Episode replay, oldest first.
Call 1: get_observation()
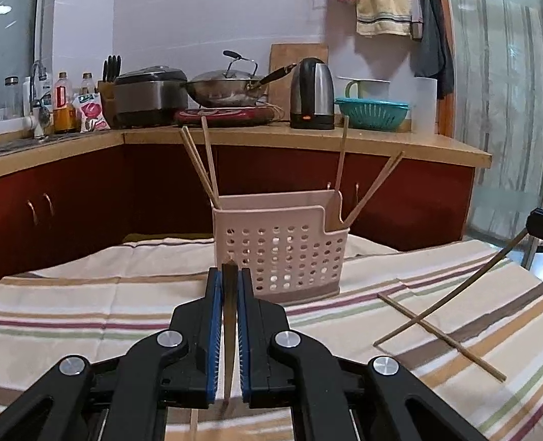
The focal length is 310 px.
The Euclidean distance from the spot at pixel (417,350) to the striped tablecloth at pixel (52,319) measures 49 cm.
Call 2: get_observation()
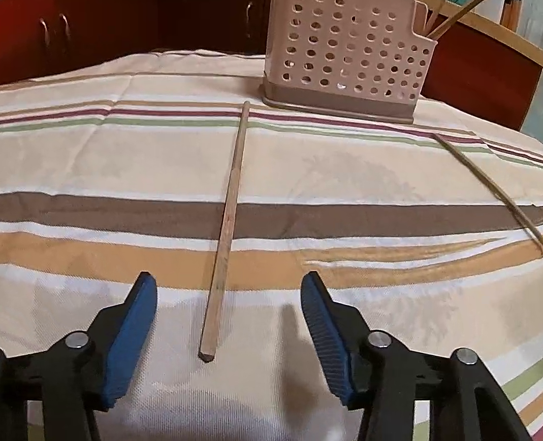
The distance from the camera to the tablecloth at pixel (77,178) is 18 cm.
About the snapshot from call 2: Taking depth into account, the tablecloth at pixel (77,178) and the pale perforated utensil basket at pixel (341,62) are 26 cm apart.
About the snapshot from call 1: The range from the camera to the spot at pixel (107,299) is 41 cm.
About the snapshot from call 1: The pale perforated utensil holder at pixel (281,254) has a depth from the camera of 40 cm.
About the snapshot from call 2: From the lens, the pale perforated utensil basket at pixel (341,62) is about 27 cm away.
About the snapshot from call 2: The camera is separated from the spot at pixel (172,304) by 13 cm.
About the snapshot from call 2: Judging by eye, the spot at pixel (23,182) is 17 cm from the camera.
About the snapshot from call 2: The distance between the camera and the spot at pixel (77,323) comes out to 11 cm.
